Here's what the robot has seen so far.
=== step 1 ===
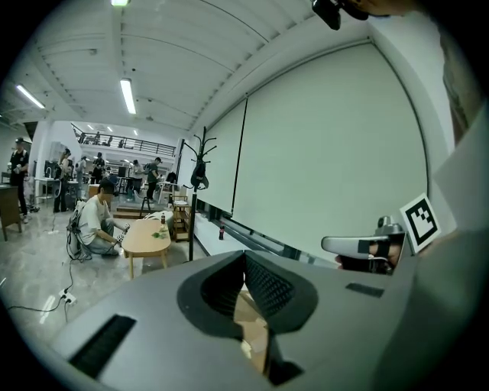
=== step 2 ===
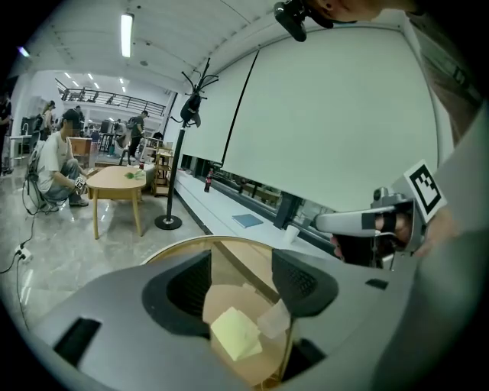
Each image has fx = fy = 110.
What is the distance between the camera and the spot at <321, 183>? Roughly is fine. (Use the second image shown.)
around 0.6 meters
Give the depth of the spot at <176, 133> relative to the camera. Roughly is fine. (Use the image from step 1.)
around 3.2 meters
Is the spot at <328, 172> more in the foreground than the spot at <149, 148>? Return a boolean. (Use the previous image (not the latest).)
true
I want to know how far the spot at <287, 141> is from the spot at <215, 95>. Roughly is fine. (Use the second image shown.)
around 1.7 meters
